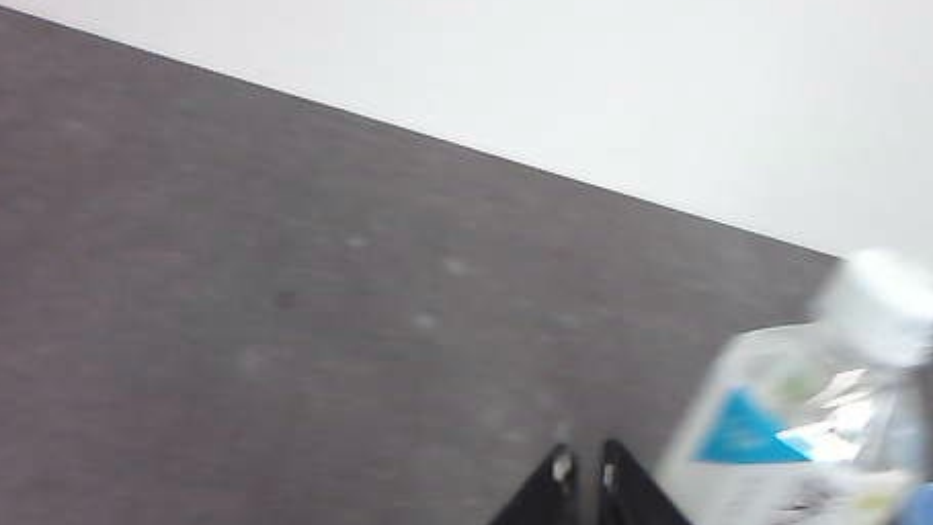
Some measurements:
lateral correction for the bottle seen at (794,456): Right
lateral correction for the white cap seen at (882,302): Right
TCP approach distance the bottle seen at (794,456): 10 cm
TCP to the white cap seen at (882,302) along tool axis: 12 cm
